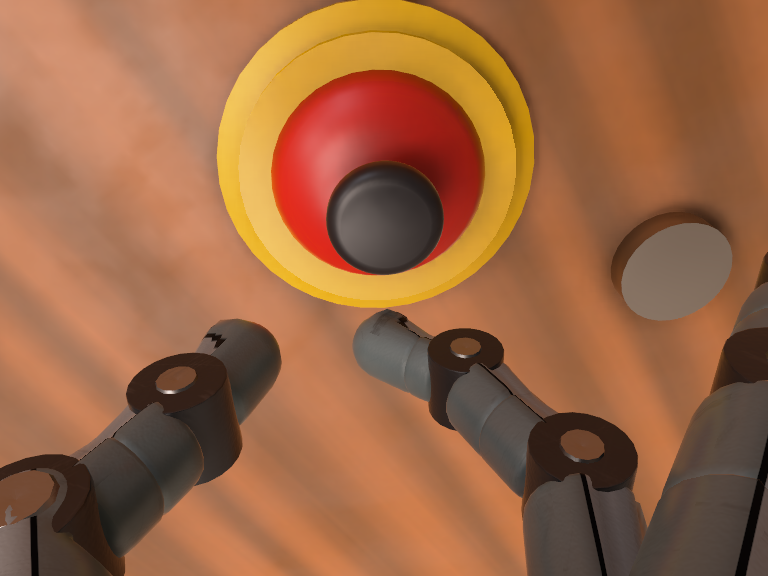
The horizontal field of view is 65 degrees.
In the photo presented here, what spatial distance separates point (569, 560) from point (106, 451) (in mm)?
64

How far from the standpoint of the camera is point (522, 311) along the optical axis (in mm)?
232

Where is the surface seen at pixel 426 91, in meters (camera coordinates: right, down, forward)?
(0.012, -0.057, 0.173)

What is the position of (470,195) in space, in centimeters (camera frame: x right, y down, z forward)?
(2.7, -2.9, 18.6)

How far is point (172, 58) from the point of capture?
0.590ft

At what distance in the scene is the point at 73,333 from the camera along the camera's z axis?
8.86 inches

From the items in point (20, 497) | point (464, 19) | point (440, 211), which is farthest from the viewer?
point (464, 19)

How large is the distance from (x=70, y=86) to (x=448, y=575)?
0.278 metres

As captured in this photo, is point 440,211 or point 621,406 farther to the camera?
point 621,406

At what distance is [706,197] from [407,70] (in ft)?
0.390

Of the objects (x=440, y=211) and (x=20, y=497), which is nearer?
(x=20, y=497)

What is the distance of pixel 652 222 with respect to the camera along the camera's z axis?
0.213 metres

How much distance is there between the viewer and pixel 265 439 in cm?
25.7

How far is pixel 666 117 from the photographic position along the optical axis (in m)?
0.198

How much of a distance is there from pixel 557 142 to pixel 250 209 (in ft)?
0.341

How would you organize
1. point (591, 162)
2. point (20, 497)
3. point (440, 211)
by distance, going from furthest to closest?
1. point (591, 162)
2. point (440, 211)
3. point (20, 497)

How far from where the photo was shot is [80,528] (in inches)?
3.02

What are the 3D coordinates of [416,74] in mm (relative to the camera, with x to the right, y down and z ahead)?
(9, -62, 175)

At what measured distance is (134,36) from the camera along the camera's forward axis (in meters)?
0.176

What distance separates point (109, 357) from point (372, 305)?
104mm

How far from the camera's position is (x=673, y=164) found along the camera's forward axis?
20.6cm

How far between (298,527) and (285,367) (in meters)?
0.095

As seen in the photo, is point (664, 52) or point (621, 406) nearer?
point (664, 52)
